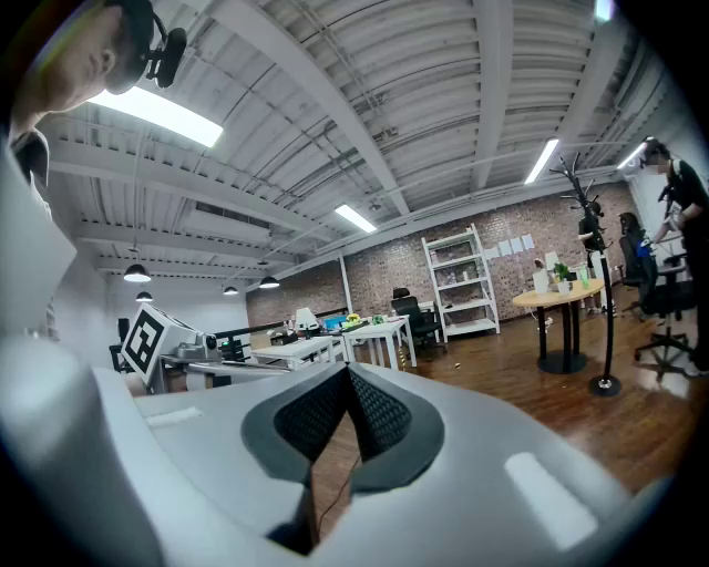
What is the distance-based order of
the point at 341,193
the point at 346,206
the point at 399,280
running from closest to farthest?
the point at 346,206, the point at 341,193, the point at 399,280

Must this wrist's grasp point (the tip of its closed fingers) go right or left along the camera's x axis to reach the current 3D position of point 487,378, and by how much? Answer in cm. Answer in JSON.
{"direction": "right", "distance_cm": 149.1}

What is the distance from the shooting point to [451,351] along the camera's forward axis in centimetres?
232.3

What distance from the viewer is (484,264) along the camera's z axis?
251.8cm

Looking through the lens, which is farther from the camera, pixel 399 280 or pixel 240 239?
pixel 399 280

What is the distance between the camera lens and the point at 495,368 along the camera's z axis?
1.438 metres

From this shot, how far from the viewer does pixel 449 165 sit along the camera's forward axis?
2.401m

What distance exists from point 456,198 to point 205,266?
23.125 feet

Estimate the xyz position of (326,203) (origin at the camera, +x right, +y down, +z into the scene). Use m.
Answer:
(-0.451, -1.458, 3.072)

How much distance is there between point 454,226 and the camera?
3.315 metres

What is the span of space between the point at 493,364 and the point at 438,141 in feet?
10.205

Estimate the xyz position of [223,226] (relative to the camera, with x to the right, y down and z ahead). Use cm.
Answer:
(-213.8, -87.7, 237.5)

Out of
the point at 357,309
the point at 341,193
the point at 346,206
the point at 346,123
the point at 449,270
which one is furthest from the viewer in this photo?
the point at 357,309

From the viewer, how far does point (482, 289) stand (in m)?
2.956

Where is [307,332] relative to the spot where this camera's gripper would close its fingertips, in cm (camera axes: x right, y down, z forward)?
(-49.1, 59.5, 178.9)

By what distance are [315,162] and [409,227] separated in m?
2.645

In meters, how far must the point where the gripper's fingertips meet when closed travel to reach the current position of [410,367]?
2.563

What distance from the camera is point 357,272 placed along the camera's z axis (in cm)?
444.6

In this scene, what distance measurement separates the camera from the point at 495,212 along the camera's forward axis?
2.854m

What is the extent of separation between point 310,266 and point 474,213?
185.19 inches

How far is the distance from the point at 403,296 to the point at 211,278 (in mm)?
7265

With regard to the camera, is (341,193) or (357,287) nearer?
(341,193)

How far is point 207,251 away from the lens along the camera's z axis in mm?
3065

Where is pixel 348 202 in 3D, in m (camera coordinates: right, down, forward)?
(-0.021, -1.528, 3.182)

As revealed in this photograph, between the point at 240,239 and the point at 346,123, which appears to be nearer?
the point at 346,123

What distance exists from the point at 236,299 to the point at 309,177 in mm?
6623

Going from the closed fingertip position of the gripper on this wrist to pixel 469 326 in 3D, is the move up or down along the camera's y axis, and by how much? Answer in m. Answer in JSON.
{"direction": "down", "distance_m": 0.898}
